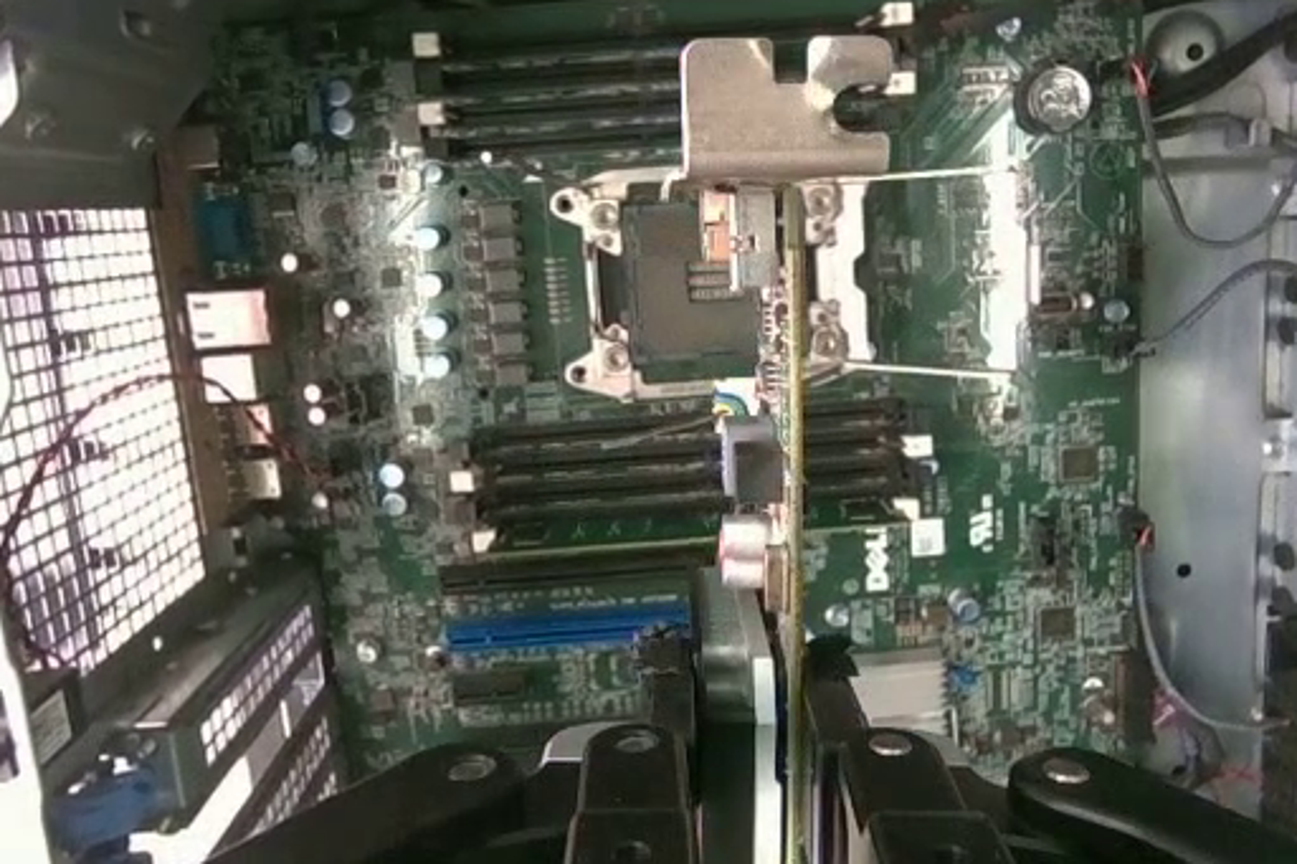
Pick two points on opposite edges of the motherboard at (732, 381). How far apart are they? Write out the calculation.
Physical size ≈ 29.0 cm
Edges: (262, 389), (1133, 376)
Size in pixels = √((1133 - 262)² + (389 - 376)²) = 871 px
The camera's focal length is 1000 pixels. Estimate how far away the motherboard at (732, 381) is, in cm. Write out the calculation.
Distance from the camera = focal length × physical size / size in pixels = 1000 × 29.0 / 871 = 33.3 cm
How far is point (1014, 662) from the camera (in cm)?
35.7
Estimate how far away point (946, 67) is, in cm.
32.1
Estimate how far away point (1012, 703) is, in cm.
35.9
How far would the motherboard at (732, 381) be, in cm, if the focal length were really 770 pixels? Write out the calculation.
Distance from the camera = focal length × physical size / size in pixels = 770 × 29.0 / 871 = 25.6 cm
